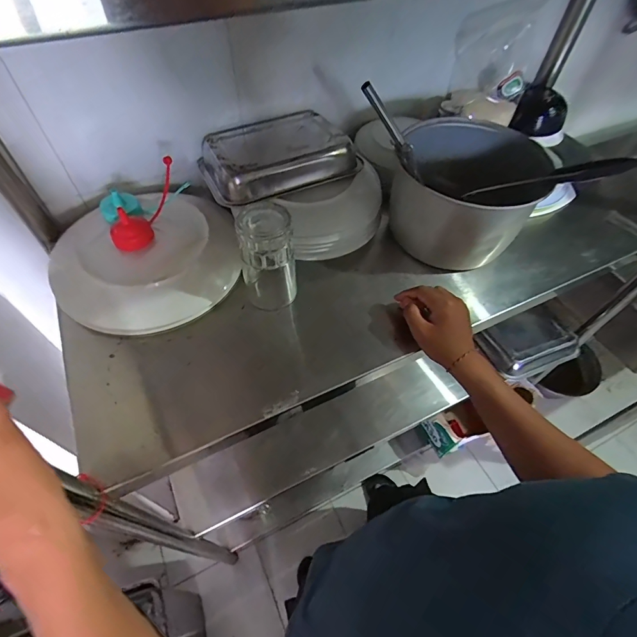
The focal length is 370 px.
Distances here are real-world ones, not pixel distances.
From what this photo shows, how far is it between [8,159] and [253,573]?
1.389 m

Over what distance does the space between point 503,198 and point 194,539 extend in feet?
2.901

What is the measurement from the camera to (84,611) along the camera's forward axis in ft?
0.885

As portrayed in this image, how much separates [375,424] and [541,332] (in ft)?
1.591

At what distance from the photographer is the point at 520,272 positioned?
642 mm

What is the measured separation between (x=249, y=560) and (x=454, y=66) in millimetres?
1575

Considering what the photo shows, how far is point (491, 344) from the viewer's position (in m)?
0.950

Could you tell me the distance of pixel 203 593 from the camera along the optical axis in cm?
123.4

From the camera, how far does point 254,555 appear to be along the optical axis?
1336mm

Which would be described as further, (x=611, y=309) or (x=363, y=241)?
(x=611, y=309)

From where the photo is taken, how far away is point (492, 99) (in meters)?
0.783

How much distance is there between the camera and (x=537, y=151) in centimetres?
55.7

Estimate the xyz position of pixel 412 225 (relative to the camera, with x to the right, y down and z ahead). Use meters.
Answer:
(0.144, -0.142, 0.575)

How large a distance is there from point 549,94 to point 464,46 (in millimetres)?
258

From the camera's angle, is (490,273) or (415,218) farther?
(490,273)

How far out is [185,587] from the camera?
122.5 centimetres

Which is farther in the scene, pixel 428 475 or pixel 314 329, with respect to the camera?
pixel 428 475

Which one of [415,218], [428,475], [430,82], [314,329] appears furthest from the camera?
[428,475]

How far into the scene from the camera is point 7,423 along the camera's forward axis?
10.37 inches

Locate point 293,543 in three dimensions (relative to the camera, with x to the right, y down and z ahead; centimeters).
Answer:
(-8.7, 79.2, 132.1)

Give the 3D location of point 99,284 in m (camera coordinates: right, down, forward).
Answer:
(-0.313, -0.048, 0.535)

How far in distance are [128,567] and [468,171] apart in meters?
1.482

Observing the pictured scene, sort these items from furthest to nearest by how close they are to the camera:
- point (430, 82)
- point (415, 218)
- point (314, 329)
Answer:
point (430, 82) > point (314, 329) > point (415, 218)
